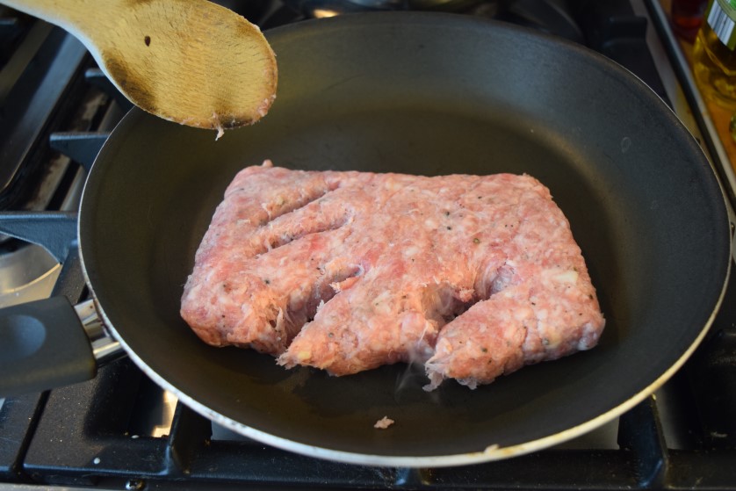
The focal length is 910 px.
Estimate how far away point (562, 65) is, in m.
0.46
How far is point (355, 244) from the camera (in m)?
0.39
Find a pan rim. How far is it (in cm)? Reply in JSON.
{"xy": [418, 463], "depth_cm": 31.8}
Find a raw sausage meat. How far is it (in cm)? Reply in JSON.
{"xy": [392, 273], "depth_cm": 38.0}
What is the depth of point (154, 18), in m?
0.39
